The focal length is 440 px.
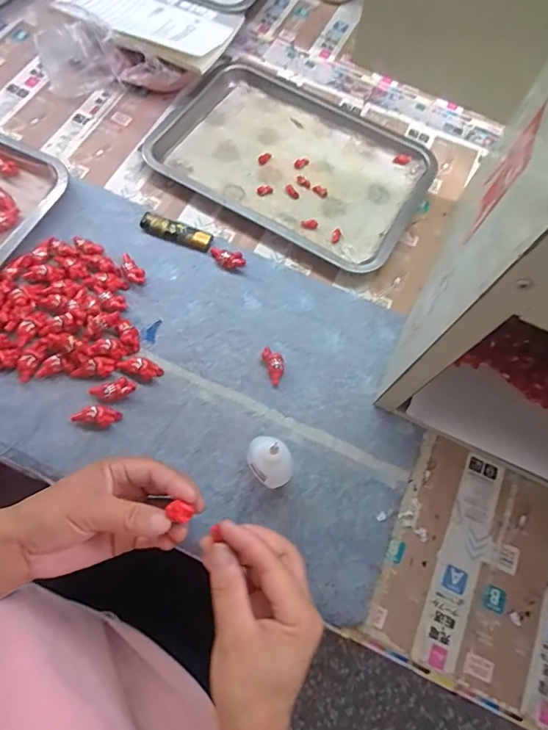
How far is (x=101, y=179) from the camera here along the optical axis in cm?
52.2

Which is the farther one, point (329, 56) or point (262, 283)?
point (329, 56)

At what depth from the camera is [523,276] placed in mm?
217

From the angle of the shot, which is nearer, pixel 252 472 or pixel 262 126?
pixel 252 472

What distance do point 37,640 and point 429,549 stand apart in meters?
0.32

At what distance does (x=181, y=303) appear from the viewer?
0.46 meters

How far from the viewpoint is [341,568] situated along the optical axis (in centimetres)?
38.3

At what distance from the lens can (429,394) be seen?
0.44 m

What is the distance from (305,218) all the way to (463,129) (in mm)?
266

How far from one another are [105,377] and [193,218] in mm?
211

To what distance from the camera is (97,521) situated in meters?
0.30

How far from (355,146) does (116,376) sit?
40.7 cm

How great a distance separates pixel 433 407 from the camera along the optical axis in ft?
1.44

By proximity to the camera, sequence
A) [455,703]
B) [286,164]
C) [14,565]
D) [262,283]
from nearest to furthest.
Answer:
[14,565], [262,283], [286,164], [455,703]

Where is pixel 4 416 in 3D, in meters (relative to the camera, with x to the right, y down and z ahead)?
(-0.251, 0.048, 0.409)

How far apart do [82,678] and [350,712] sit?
0.86 metres

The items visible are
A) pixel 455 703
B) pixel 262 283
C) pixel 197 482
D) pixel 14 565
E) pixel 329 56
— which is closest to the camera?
pixel 14 565

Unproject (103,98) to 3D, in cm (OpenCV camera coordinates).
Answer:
(-21.5, -33.7, 55.4)

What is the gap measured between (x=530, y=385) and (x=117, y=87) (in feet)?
1.96

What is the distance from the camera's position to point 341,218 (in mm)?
515

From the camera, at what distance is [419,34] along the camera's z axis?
0.57 m

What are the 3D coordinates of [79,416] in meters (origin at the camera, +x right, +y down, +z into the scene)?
(-0.179, 0.047, 0.405)

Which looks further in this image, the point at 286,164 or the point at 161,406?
the point at 286,164
